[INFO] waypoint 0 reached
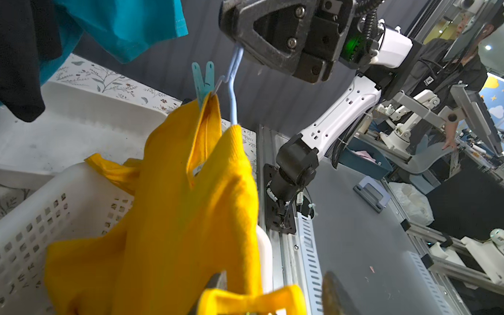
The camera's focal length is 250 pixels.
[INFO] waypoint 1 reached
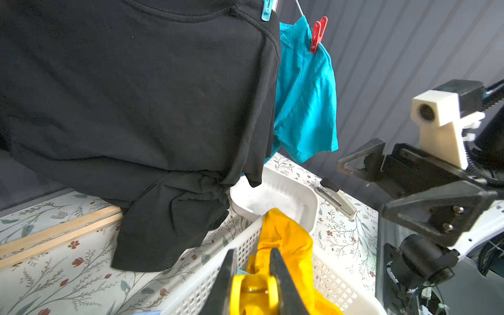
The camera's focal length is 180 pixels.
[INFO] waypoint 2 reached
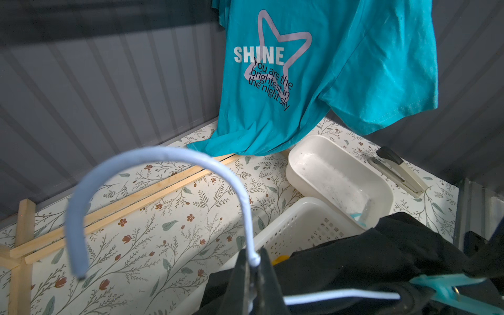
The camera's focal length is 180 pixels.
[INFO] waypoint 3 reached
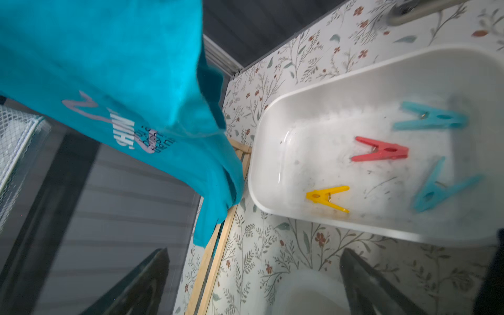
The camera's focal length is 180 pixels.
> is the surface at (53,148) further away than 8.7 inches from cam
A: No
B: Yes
B: Yes
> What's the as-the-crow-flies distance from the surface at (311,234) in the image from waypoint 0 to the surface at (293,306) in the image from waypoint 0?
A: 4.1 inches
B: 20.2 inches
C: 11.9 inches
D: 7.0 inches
B: 20.2 inches
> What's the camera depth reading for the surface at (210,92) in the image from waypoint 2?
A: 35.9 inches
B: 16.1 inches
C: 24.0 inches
C: 24.0 inches
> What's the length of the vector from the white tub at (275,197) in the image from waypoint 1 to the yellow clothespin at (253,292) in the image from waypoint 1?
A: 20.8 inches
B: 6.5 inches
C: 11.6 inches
A: 20.8 inches
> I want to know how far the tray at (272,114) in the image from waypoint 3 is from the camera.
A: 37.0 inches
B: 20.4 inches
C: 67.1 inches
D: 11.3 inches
D: 11.3 inches
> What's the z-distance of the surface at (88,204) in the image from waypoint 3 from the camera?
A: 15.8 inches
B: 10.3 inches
A: 15.8 inches
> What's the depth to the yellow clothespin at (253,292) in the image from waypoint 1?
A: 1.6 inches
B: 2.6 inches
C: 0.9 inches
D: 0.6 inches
B: 2.6 inches
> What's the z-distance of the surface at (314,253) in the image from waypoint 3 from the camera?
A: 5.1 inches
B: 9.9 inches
B: 9.9 inches
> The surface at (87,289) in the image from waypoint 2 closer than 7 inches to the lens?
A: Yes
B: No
B: No
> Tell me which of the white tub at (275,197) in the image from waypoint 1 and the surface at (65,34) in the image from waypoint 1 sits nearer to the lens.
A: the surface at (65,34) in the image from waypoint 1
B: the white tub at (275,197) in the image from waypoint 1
A: the surface at (65,34) in the image from waypoint 1
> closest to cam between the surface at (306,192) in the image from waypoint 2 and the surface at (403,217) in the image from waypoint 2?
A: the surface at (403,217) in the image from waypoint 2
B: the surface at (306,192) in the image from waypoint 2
A: the surface at (403,217) in the image from waypoint 2
